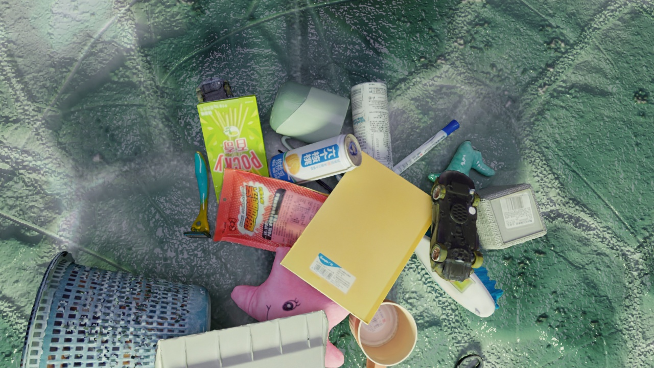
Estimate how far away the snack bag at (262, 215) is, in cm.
70.2
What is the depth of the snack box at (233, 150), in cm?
70.3
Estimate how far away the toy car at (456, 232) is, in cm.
65.5
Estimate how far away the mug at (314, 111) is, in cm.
72.3
